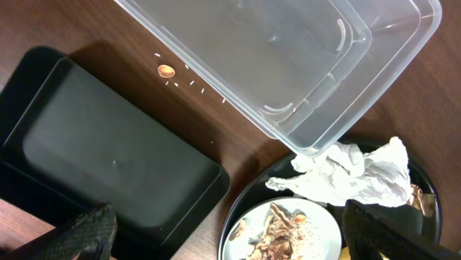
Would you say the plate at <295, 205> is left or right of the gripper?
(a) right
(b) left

a

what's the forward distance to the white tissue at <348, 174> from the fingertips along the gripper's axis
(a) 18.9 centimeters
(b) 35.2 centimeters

a

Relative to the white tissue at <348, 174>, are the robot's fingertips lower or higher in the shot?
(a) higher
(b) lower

b

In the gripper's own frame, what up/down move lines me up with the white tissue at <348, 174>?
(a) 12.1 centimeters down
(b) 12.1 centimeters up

a

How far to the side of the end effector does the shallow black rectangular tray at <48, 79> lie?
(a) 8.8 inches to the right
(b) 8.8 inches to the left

b

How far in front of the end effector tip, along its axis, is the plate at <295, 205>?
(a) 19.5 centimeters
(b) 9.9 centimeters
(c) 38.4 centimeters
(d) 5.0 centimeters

a

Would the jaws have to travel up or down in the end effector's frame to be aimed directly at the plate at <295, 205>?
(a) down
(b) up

a

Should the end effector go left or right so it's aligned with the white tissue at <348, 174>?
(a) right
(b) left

a

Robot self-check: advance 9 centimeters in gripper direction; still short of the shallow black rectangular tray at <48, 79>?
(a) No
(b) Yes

b

